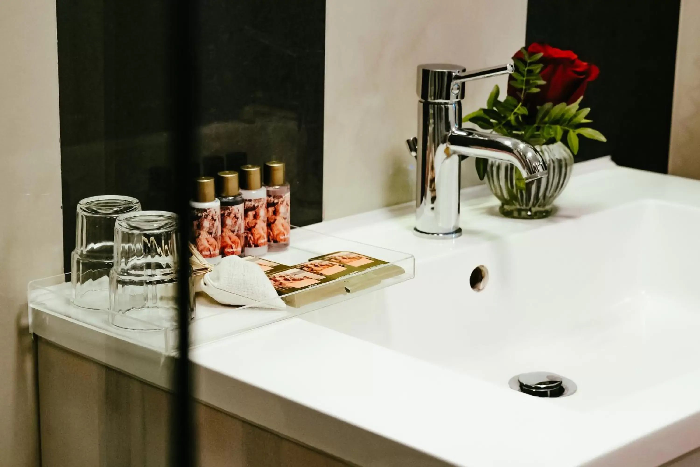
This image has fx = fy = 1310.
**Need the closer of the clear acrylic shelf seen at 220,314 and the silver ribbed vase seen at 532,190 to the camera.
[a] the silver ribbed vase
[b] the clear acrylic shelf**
b

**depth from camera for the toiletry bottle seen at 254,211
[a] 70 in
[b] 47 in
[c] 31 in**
b

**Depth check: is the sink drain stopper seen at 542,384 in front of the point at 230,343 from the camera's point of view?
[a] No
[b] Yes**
a

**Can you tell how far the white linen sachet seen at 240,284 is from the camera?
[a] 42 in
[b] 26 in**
a

